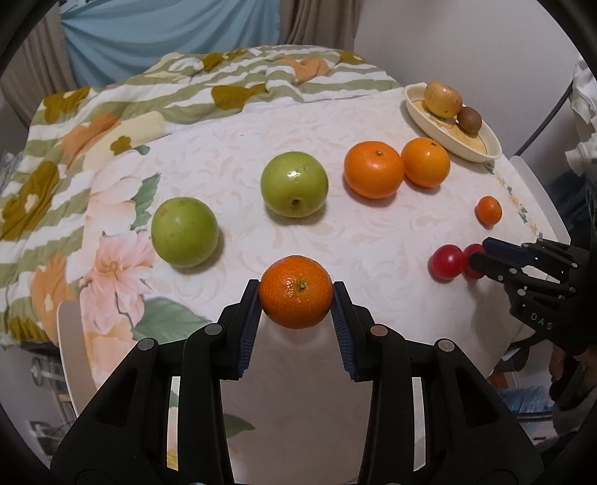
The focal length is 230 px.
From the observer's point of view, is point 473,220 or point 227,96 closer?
point 473,220

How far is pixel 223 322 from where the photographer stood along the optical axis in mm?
82

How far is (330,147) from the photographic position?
0.248 meters

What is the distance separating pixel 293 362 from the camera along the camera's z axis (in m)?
0.139

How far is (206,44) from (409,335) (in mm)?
1561

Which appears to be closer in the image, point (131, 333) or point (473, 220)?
point (131, 333)

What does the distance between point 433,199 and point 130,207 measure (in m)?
0.325

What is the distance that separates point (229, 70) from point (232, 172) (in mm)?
814

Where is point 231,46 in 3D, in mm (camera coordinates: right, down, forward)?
(-405, -1115, 1047)

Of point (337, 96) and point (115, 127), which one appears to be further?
point (337, 96)

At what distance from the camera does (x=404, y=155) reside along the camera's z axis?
0.713 ft

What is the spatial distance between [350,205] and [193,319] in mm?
165

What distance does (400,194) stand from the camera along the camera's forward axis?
0.221m

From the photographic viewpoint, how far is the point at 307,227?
0.193 metres

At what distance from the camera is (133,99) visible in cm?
54.6

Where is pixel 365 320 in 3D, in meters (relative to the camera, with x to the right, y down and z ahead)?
(0.027, 0.036, 0.083)

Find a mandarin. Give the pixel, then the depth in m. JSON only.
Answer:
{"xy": [296, 296], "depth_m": 0.096}

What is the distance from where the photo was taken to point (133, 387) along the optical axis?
4.4 centimetres
